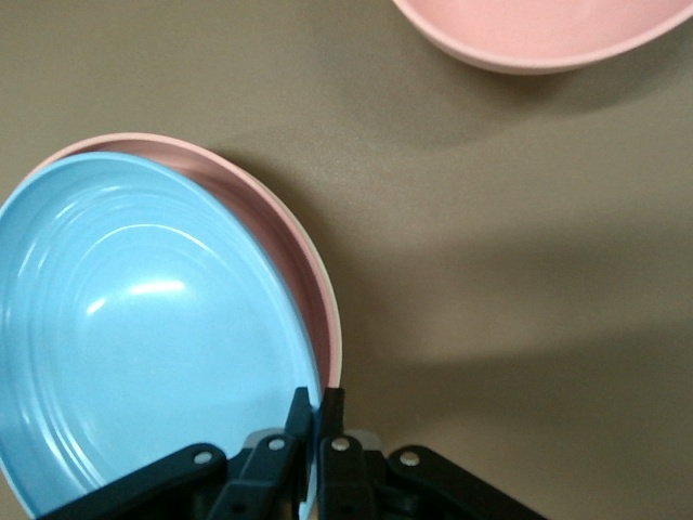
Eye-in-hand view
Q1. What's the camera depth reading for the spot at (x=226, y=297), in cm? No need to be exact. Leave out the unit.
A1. 18

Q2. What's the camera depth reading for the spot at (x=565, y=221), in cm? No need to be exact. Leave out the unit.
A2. 19

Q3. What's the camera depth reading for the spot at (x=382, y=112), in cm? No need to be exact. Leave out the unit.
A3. 21

